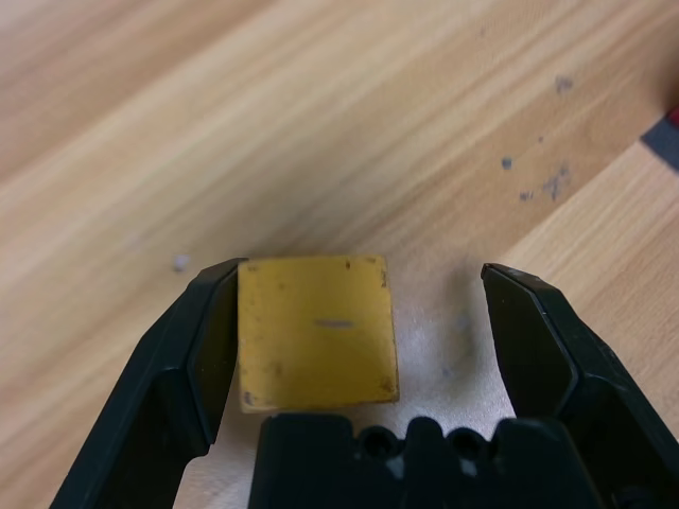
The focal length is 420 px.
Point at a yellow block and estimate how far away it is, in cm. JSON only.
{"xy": [316, 332], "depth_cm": 9.7}
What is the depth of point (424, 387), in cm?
13.3
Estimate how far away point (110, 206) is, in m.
0.151
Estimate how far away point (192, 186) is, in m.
0.152
